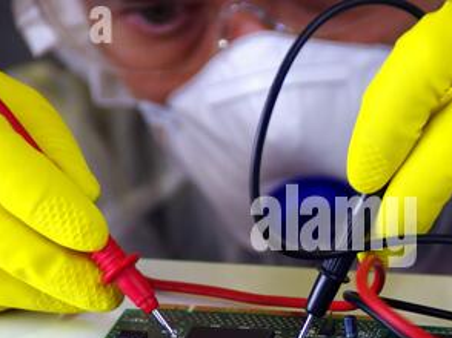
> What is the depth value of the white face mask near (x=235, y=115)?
It's 28.8 in away.
